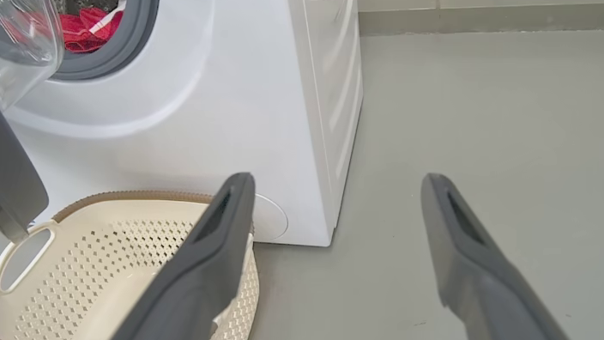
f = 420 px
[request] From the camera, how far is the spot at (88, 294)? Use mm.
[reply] 636 millimeters
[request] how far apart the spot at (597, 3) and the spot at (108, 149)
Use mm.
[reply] 1122 millimeters
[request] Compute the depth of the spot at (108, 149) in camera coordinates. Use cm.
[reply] 58.0 centimeters
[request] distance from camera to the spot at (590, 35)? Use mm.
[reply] 962 millimeters
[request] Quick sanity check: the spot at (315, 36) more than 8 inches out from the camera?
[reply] yes
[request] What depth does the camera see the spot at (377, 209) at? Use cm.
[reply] 68.4 centimeters
